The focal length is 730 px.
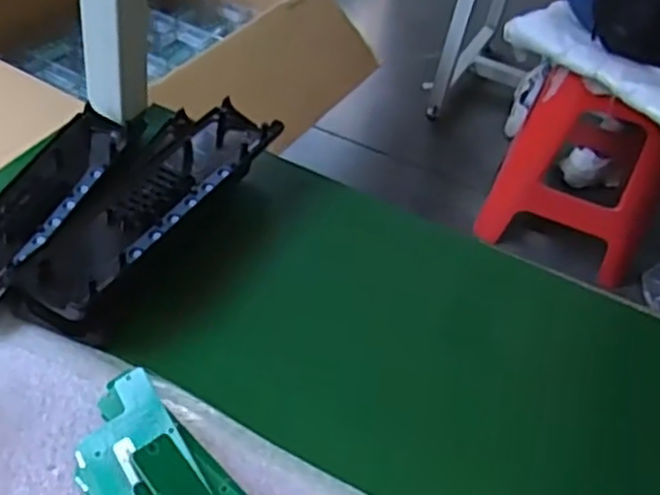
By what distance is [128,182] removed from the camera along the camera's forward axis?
0.545 meters

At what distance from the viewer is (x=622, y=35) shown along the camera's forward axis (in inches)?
57.36

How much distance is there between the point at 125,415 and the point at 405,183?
1.790 m

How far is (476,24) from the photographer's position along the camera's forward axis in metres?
2.437

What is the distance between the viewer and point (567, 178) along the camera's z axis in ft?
6.847

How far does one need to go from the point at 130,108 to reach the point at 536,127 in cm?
124.8

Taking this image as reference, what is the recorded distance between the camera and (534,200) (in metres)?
1.745

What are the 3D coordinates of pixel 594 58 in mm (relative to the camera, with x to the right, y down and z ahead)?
(504, -363, 1471)

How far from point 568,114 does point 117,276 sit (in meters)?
1.347

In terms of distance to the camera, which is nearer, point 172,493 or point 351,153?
point 172,493

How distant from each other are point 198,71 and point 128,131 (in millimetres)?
774

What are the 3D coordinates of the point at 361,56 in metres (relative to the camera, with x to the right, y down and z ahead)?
(0.068, -0.431, 1.675)

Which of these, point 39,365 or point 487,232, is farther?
point 487,232

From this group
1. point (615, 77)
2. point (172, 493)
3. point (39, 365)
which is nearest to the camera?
point (172, 493)

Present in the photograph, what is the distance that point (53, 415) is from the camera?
1.343 feet

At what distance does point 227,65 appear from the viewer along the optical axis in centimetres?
139.3

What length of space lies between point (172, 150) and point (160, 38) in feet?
4.020

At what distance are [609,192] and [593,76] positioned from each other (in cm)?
69.5

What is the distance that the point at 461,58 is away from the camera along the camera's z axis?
242.2 cm

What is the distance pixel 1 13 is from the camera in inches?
56.88

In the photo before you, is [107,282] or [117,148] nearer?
[107,282]

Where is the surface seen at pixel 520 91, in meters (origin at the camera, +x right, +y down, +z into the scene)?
(0.553, -0.456, 2.218)

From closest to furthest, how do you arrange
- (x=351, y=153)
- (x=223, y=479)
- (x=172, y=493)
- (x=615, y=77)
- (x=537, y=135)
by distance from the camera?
1. (x=172, y=493)
2. (x=223, y=479)
3. (x=615, y=77)
4. (x=537, y=135)
5. (x=351, y=153)
